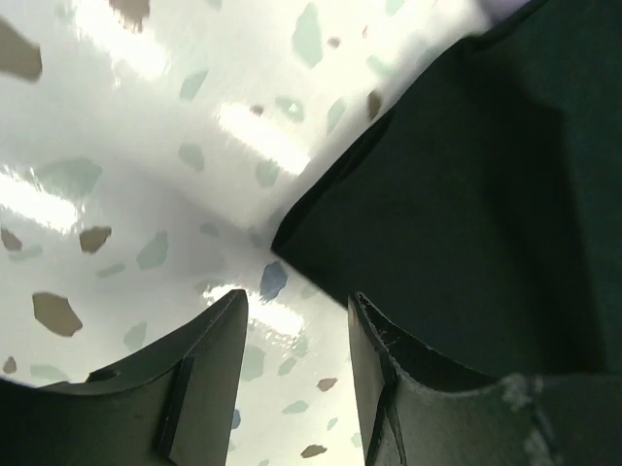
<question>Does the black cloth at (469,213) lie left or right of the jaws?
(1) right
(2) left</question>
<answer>1</answer>
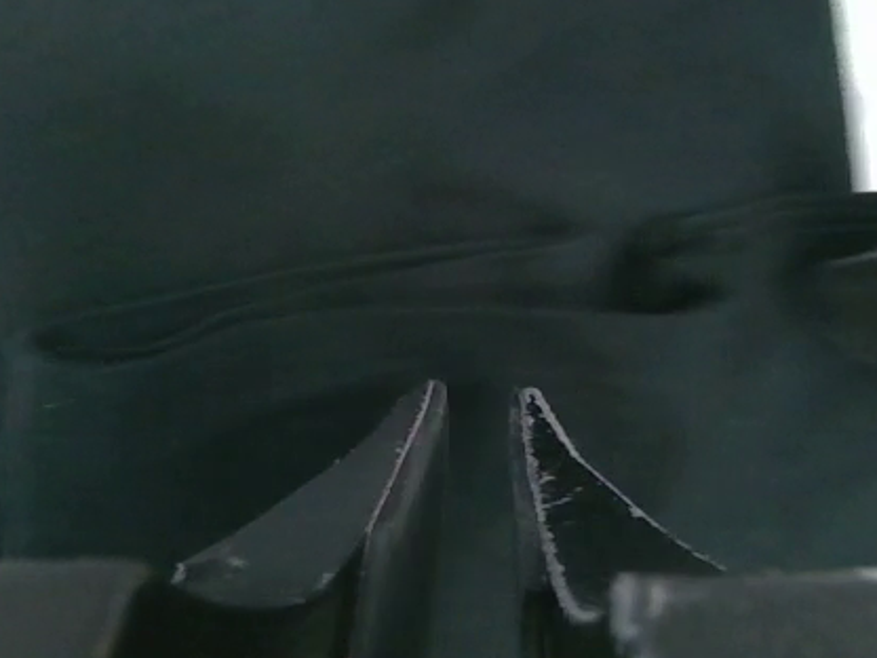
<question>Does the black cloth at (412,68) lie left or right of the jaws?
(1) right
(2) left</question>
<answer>2</answer>
